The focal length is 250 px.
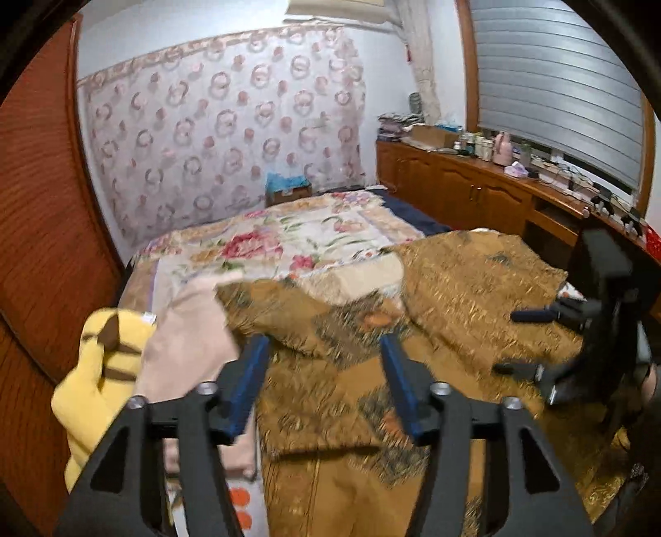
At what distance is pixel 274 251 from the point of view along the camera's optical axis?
3.333 feet

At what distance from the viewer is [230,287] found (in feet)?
0.994

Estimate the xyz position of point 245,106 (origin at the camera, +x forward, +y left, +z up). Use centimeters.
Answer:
(154.6, 59.7, 129.0)

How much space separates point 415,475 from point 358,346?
0.497ft

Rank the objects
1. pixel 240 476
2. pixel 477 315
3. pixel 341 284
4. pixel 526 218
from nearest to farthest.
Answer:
1. pixel 240 476
2. pixel 477 315
3. pixel 341 284
4. pixel 526 218

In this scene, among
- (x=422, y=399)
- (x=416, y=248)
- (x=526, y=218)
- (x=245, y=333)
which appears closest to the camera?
(x=422, y=399)

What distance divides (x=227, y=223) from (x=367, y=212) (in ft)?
2.453

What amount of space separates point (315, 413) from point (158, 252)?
1169 mm

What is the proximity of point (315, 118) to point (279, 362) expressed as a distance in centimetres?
205.6

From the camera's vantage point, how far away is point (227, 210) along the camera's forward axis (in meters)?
1.918

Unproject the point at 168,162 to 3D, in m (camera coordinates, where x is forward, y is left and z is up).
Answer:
(1.514, 1.166, 0.860)

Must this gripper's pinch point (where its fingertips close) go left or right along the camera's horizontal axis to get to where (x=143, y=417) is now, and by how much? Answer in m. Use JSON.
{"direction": "left", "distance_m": 0.054}

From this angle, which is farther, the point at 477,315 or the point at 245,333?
the point at 477,315

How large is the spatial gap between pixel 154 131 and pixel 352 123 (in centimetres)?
160.0

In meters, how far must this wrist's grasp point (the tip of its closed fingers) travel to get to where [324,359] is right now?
0.135

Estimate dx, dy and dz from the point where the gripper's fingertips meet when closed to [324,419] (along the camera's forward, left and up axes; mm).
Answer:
(71, -1, -92)

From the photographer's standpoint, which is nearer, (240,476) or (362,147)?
(240,476)

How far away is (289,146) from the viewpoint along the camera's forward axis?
1854 millimetres

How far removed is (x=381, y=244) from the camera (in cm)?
100.7

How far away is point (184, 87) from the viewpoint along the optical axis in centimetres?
125.5

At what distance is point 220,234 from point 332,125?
1365 millimetres

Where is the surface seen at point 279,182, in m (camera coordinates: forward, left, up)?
(1.915, 0.359, 0.754)

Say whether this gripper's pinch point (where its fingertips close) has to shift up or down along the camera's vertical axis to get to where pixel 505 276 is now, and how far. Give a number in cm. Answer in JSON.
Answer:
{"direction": "up", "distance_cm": 3.6}

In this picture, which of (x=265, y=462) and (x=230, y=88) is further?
(x=230, y=88)

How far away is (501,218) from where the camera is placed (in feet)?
3.949

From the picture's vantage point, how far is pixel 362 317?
30.8 cm

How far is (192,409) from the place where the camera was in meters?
0.062
